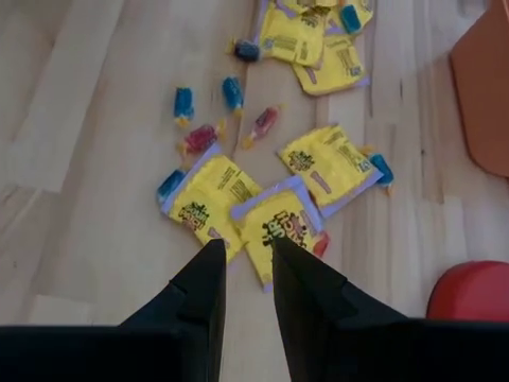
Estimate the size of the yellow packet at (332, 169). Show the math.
Physical size: about 7.4 cm
Opposite edges: (307, 134), (353, 197)
Size in the image = sqrt((353 - 307)^2 + (197 - 134)^2) = 78 px
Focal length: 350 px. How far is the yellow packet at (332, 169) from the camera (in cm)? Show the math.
Depth = focal length * physical size / size in the image = 350 * 7.4 / 78 = 33.2 cm
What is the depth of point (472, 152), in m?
0.381
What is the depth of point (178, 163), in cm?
30.7
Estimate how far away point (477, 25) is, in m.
0.388
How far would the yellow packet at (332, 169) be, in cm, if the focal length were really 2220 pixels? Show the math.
Depth = focal length * physical size / size in the image = 2220 * 7.4 / 78 = 210.6 cm
